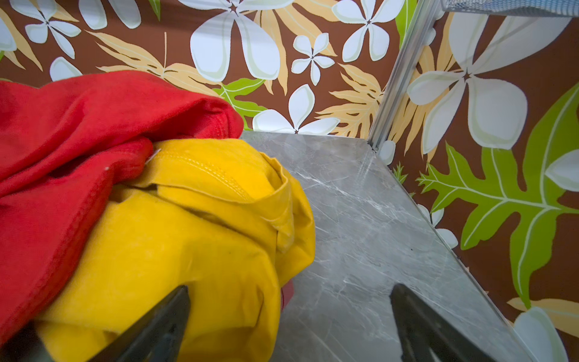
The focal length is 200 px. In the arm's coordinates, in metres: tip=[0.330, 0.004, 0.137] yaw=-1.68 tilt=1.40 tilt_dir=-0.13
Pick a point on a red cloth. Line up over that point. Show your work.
Red cloth: pixel (79, 128)
Spot straight below the gripper: (280, 325)
Offset right in the picture ≈ -0.117 m
Offset up in the picture ≈ 0.060 m
Picture right, in the arm's axes = (cos(yaw), sin(yaw)) = (cos(-1.68), sin(-1.68)) = (-0.109, -0.994)
Picture up, in the arm's axes = (-sin(yaw), cos(yaw)) = (0.994, -0.109)
Move = offset right × picture right + offset up × picture up = -0.117 × (-0.109, -0.994) + 0.060 × (0.994, -0.109) = (0.072, 0.110) m
New position = tip + move = (0.330, 0.004) + (0.072, 0.110) = (0.402, 0.114) m
Distance to move = √(0.072² + 0.110²) = 0.131 m
Already lined up (within 0.02 m)? 0.131 ≥ 0.02, so no
